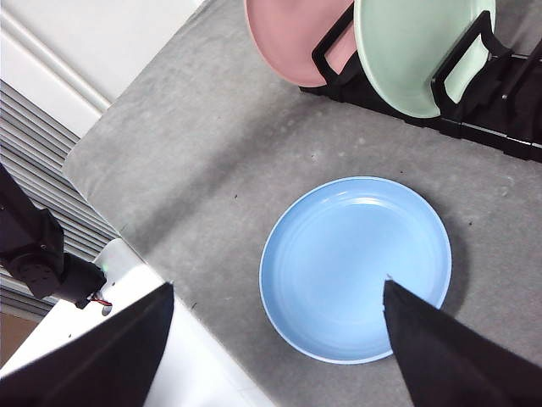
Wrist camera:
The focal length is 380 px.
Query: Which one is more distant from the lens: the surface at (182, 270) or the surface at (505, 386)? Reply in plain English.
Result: Looks like the surface at (182, 270).
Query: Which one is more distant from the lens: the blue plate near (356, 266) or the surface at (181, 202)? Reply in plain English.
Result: Looks like the surface at (181, 202).
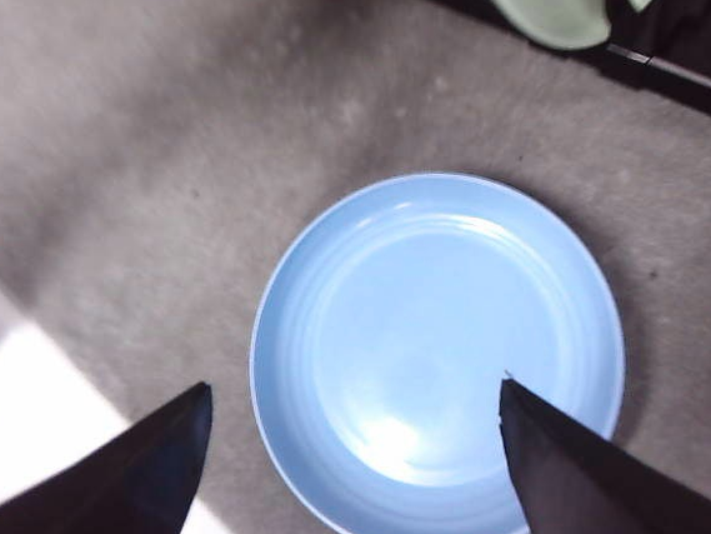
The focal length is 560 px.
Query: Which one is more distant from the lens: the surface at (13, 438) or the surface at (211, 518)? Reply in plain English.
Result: Looks like the surface at (13, 438).
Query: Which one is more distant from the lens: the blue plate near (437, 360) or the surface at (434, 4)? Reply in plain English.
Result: Looks like the surface at (434, 4).
